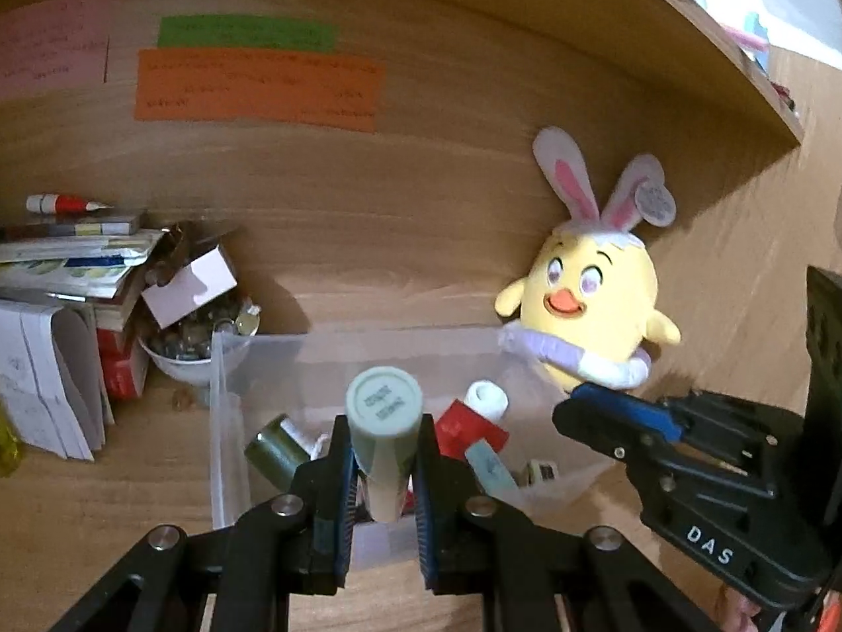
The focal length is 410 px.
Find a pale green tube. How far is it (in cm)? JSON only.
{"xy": [385, 427], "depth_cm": 8.8}
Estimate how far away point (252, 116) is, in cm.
28.9
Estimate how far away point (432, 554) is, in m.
0.07
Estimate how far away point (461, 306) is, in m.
0.47
